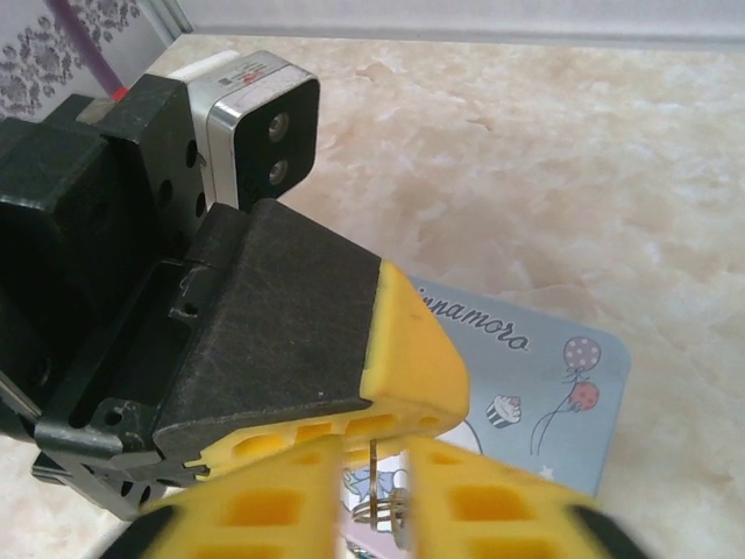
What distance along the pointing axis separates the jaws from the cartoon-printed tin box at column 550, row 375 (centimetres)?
10 centimetres
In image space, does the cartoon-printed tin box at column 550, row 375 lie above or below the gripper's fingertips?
above
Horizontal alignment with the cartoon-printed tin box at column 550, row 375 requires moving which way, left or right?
right
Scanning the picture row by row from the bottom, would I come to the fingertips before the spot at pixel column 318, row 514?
no
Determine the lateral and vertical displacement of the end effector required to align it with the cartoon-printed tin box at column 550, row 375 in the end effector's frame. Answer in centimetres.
8 centimetres right; 5 centimetres down
